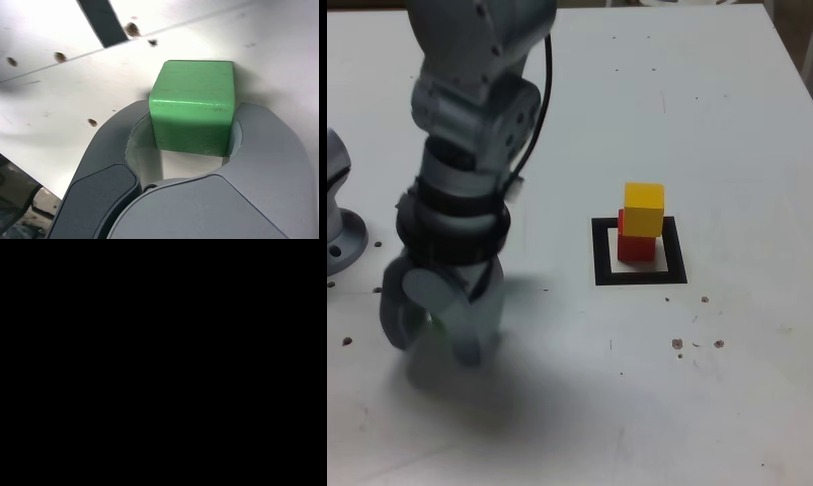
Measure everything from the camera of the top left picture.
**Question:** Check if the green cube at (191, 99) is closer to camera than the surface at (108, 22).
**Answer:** Yep.

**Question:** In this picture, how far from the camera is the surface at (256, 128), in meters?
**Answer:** Around 0.081 meters.

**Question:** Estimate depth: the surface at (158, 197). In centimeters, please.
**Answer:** 5.9 centimeters or so.

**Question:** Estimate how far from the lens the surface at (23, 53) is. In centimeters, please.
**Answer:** It's roughly 15.1 centimeters from the lens.

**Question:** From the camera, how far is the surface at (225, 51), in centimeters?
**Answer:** Its depth is about 11.1 centimeters.

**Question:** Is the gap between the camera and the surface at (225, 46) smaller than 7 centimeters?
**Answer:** Nope.

